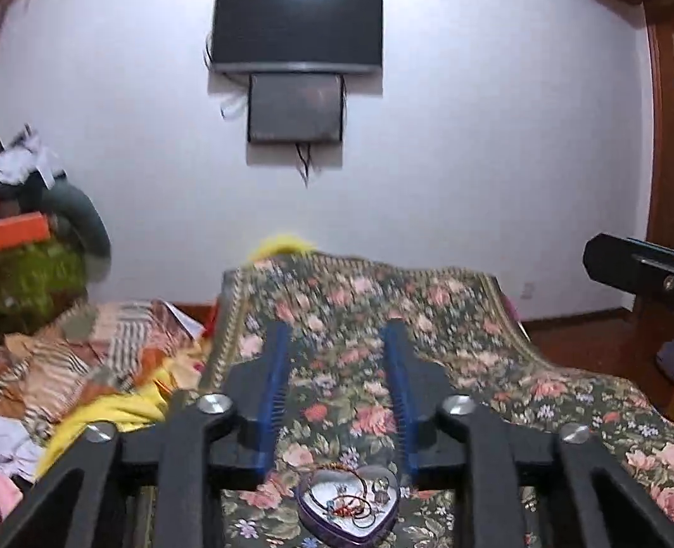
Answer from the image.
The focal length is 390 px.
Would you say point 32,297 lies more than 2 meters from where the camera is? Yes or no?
no
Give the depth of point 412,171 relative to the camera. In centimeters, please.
Looks like 167.7 centimeters.
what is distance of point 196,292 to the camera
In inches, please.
Around 69.2 inches.
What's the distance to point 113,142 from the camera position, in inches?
It's 58.9 inches away.
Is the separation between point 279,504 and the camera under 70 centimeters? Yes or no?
yes
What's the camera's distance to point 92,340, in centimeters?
The depth is 96.8 centimeters.
